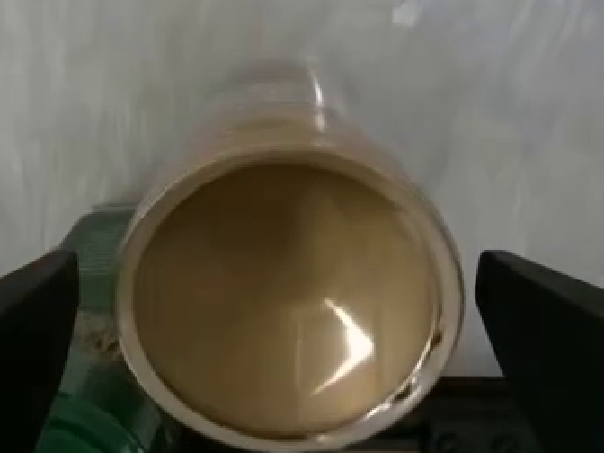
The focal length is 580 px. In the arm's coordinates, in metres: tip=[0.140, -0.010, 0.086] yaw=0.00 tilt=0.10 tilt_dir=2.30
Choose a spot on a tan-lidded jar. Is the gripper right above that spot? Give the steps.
Tan-lidded jar: at (281, 292)
Going straight down, the gripper lands at: (281, 274)
Gap right in the image ≈ 0.000 m
Gap up in the image ≈ -0.001 m
Image right, in the arm's axes = (cos(yaw), sin(yaw)) = (cos(0.00), sin(0.00)) = (1.000, 0.000)
Image up, in the arm's axes = (-sin(yaw), cos(yaw)) = (0.000, 1.000)
Move = gap right · image right + gap up · image up = 0.000 · (1.000, 0.000) + (-0.001) · (0.000, 1.000) = (0.000, -0.001) m
Target = tip + move = (0.140, -0.010) + (0.000, -0.001) = (0.140, -0.011) m
Distance to move = √(0.000² + (-0.001)²) = 0.001 m
Lined up (within 0.02 m)? 0.001 < 0.02, so yes
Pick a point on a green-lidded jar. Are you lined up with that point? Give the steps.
Green-lidded jar: at (85, 419)
Going straight down, the gripper lands at: (281, 274)
Gap right in the image ≈ -0.037 m
Gap up in the image ≈ -0.029 m
Image right, in the arm's axes = (cos(yaw), sin(yaw)) = (cos(0.00), sin(0.00)) = (1.000, 0.000)
Image up, in the arm's axes = (-sin(yaw), cos(yaw)) = (0.000, 1.000)
Move = gap right · image right + gap up · image up = -0.037 · (1.000, 0.000) + (-0.029) · (0.000, 1.000) = (-0.037, -0.029) m
Target = tip + move = (0.140, -0.010) + (-0.037, -0.029) = (0.103, -0.039) m
Distance to move = √((-0.037)² + (-0.029)²) = 0.047 m
Lined up (within 0.02 m)? 0.047 ≥ 0.02, so no
